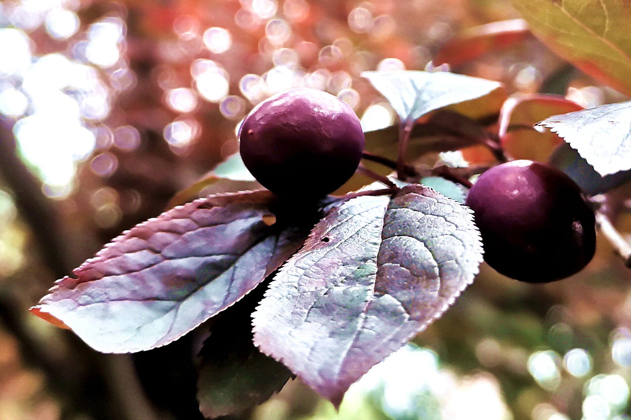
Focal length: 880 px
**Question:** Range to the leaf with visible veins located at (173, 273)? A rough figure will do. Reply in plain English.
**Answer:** Somewhere near 15 centimetres.

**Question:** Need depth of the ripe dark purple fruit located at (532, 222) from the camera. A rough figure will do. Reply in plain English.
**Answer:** Looks like 15 centimetres.

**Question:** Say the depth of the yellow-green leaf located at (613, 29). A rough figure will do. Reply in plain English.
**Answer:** 18 centimetres.

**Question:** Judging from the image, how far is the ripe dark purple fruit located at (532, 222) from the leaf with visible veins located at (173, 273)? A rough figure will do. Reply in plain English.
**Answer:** Somewhere around 6 centimetres.

